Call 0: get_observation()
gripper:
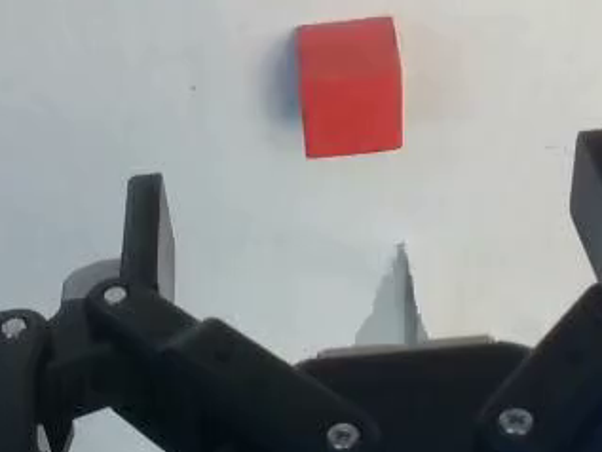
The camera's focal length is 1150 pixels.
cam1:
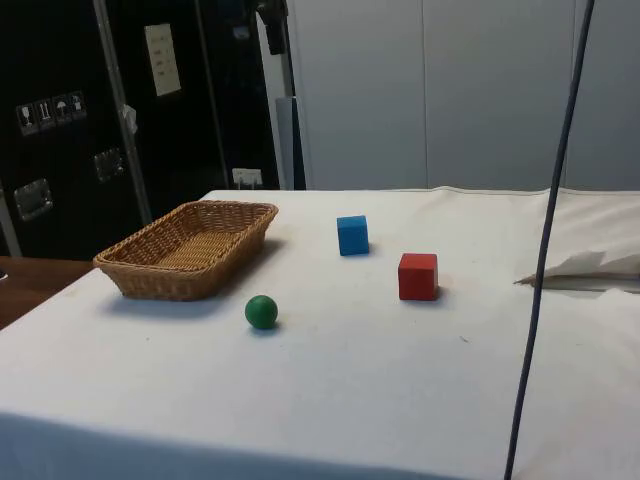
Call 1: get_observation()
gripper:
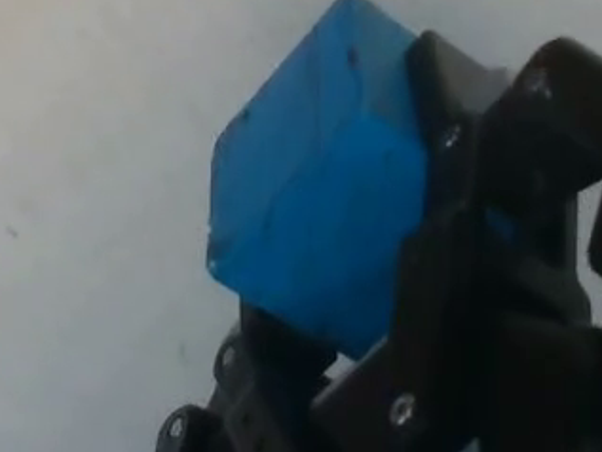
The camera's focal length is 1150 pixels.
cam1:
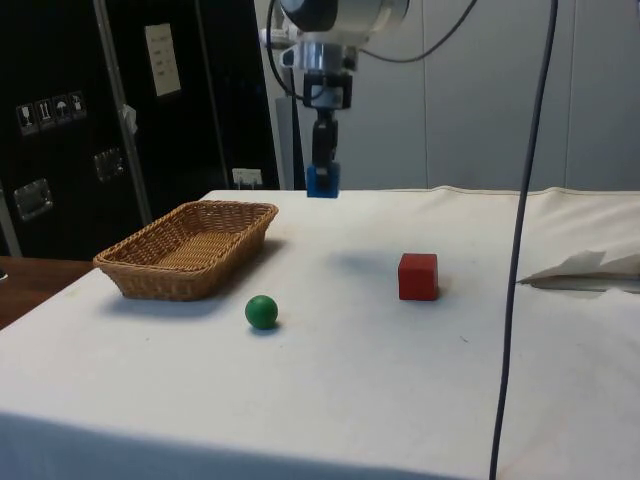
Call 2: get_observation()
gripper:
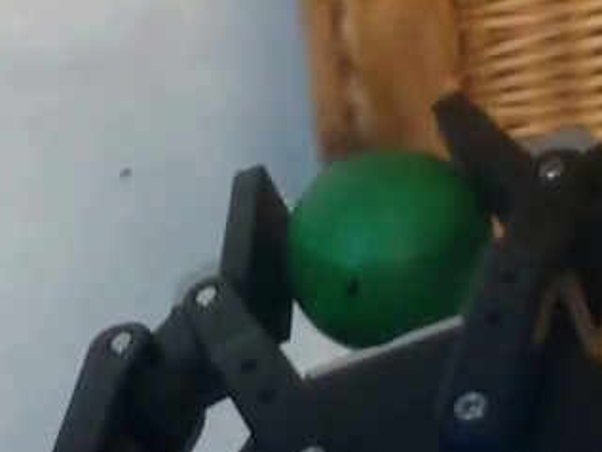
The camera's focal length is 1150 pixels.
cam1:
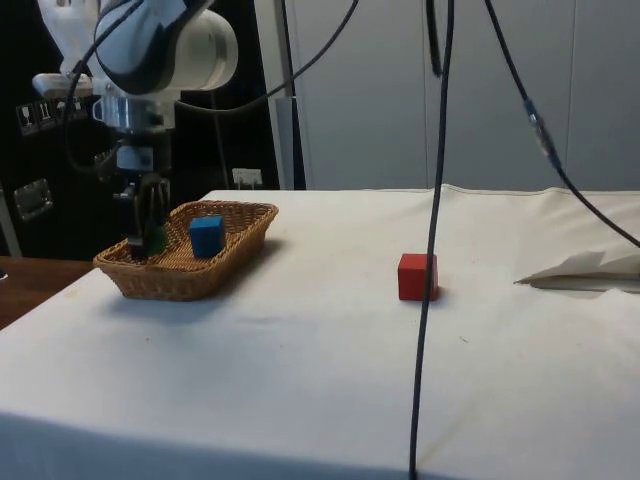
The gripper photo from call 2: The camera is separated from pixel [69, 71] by 34.3 cm.
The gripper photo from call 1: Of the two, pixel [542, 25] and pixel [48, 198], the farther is pixel [48, 198].
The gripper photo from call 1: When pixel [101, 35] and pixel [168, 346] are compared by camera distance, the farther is pixel [168, 346].
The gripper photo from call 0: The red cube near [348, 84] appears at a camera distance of 57.0 cm.
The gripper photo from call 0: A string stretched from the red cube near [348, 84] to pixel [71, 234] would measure 21.6 cm.
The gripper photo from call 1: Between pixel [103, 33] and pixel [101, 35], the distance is 0.1 cm.
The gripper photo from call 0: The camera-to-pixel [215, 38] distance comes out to 60.9 cm.
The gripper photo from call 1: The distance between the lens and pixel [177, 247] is 43.2 cm.
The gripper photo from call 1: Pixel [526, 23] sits 36.6 cm from the camera.
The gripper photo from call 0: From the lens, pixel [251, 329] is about 74.8 cm away.
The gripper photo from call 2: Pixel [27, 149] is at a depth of 35.9 cm.
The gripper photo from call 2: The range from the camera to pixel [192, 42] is 33.5 cm.
